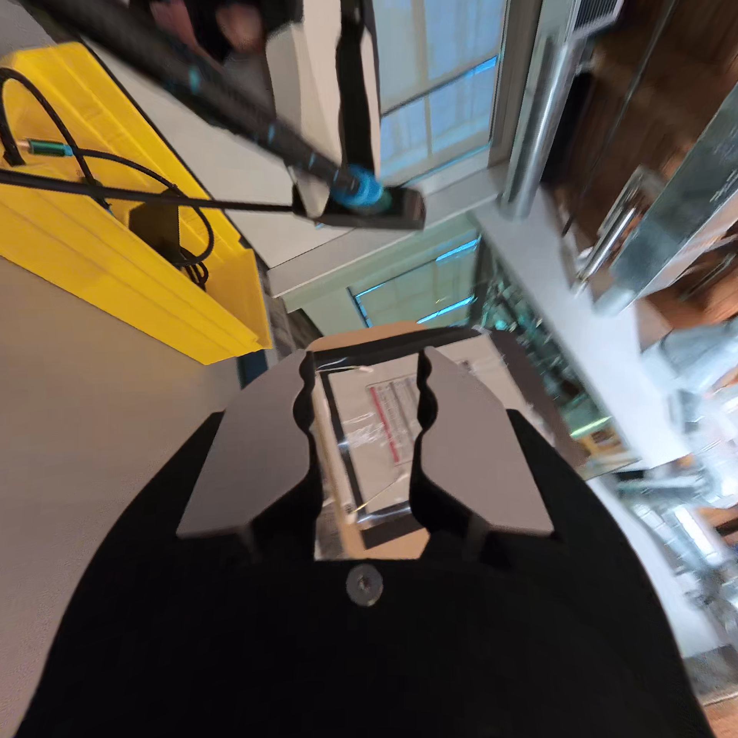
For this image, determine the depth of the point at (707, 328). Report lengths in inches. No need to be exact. 78
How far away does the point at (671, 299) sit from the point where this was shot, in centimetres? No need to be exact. 264
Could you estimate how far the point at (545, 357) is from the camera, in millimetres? 3819
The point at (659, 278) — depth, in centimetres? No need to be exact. 207
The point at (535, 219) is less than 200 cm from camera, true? No.
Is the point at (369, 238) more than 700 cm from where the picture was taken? No.
